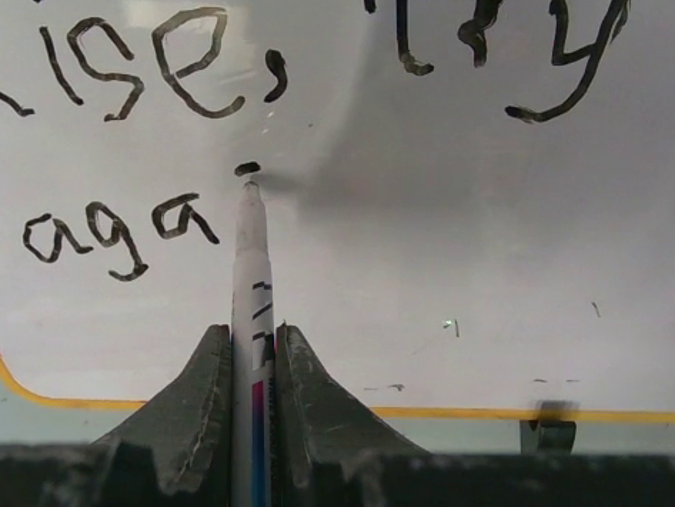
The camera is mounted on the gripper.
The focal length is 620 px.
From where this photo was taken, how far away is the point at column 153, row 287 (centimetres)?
21.0 cm.
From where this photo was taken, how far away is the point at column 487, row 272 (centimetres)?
20.2 cm.
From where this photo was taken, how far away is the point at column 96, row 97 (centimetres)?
16.2 cm.
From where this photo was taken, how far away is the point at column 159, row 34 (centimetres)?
15.0 cm.
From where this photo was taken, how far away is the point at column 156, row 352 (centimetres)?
23.4 cm.
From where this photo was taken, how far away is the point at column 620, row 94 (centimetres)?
16.2 cm.
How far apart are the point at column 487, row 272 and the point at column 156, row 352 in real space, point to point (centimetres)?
12.6 cm.
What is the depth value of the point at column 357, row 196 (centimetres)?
18.3 cm.
